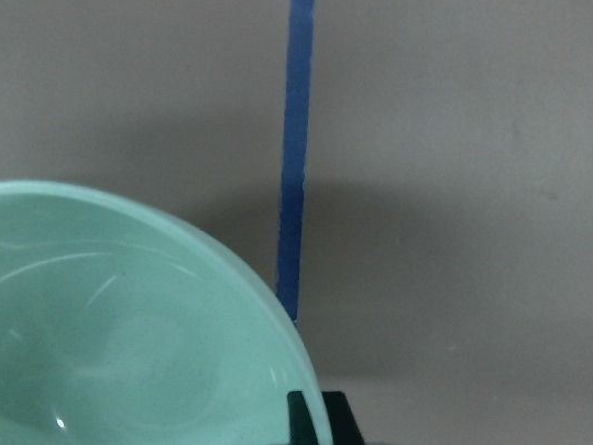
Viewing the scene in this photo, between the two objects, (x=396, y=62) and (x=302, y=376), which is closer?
(x=302, y=376)

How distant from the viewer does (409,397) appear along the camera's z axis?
0.230 m

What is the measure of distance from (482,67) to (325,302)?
0.118m

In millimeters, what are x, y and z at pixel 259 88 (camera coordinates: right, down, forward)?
(-16, -55, 212)

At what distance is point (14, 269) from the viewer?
0.171m

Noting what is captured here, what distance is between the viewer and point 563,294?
8.86 inches

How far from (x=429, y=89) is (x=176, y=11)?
0.108 m

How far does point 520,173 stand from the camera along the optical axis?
0.716 ft

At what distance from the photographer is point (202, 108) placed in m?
0.212

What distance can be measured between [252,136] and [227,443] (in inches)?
4.76

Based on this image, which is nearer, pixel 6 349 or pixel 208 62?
pixel 6 349

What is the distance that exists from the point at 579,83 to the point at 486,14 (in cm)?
4.8

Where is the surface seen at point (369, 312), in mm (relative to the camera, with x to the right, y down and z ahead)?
(32, 40, 224)

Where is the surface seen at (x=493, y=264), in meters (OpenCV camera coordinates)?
(0.085, 0.018, 0.223)

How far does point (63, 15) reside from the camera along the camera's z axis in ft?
0.679

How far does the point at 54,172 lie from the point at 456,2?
0.181m

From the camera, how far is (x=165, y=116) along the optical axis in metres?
0.213

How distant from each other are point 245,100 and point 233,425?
12.8 cm

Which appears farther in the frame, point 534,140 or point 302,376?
point 534,140

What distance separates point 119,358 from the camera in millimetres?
186

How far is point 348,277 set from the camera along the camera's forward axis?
22.2 cm
